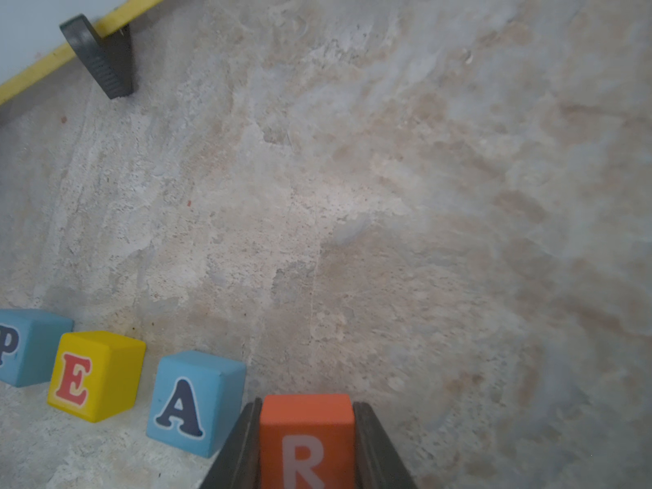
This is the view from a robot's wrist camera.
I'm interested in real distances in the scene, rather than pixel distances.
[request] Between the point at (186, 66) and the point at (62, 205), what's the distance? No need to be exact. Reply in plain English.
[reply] My estimate is 106 mm.
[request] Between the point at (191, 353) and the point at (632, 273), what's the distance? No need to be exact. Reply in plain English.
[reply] My estimate is 163 mm.
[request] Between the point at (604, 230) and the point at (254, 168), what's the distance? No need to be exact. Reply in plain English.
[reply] My estimate is 135 mm.
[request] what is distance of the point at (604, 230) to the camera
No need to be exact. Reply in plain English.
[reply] 100 mm, roughly.
